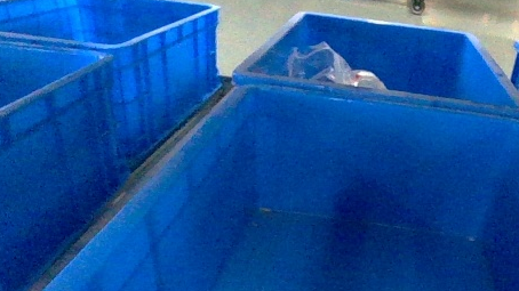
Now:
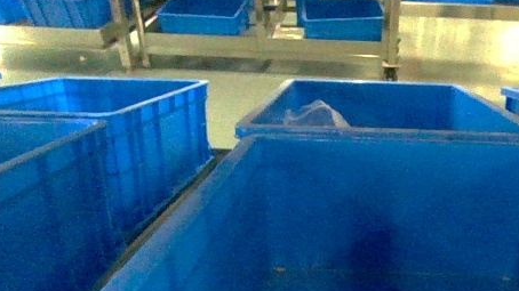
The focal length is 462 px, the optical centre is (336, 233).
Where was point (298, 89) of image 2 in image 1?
[309, 24]
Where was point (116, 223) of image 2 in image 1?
[120, 151]
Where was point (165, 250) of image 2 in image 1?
[146, 207]
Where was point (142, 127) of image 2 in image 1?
[148, 58]
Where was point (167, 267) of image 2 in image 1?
[147, 221]
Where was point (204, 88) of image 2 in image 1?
[215, 14]
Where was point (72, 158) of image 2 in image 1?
[79, 94]
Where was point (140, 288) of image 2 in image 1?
[121, 241]
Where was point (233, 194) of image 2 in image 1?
[219, 148]
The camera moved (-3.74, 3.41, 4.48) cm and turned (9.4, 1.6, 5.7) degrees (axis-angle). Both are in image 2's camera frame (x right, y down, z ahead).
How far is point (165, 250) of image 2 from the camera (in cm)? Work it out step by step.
Match in image 1: (146, 207)
Lens distortion: small
Without the rotation = (146, 207) rotated by (-9.4, -1.6, -5.7) degrees = (131, 303)
Shift in y = 303 - 250 = 53 px
Pixels from centre = 303 - 233 = 70 px
Depth = (focal length * move down - pixels from centre * move ahead) / shift = (462 * 3.41 - 70 * 4.48) / 53 = (1575.42 - 313.6) / 53 = 1261.82 / 53 = 23.8 cm
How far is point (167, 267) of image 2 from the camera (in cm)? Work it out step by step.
Match in image 1: (147, 221)
Lens distortion: small
Without the rotation = (147, 221) rotated by (-9.4, -1.6, -5.7) degrees = (133, 317)
Shift in y = 317 - 267 = 50 px
Pixels from centre = 317 - 233 = 84 px
Depth = (focal length * move down - pixels from centre * move ahead) / shift = (462 * 3.41 - 84 * 4.48) / 50 = (1575.42 - 376.32) / 50 = 1199.1 / 50 = 24.0 cm
